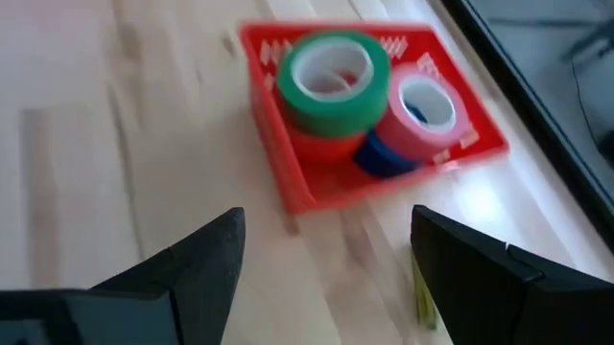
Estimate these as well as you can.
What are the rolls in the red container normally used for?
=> Sticking or sealing things
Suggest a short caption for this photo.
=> Colorful tape rolls in a red bin
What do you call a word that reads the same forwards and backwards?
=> A palindrome
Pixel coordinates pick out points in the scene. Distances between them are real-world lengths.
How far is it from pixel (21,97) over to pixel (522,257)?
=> 0.239 metres
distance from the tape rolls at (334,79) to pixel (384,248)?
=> 0.113 metres
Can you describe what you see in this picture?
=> A red container holding several colorful rolls of tape sits on a light wooden surface, with your black gripper fingers at the bottom of the view.
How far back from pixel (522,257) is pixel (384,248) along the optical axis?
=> 0.136 metres
